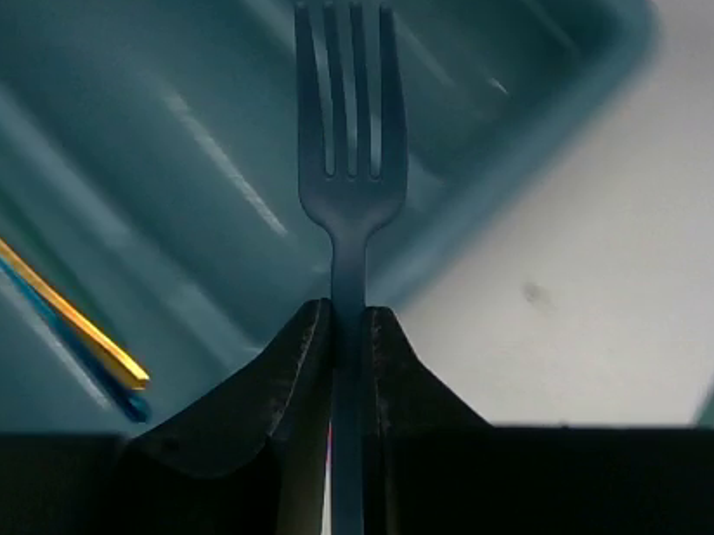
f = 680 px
point (607, 96) observed depth - 321 mm.
camera-to-point (702, 392) distance - 398 mm.
point (255, 163) ↔ point (389, 0) distance - 118 mm.
depth to point (191, 395) - 359 mm.
sensor-to-point (389, 0) distance - 373 mm.
Euclidean distance point (629, 106) to point (607, 96) - 95 mm.
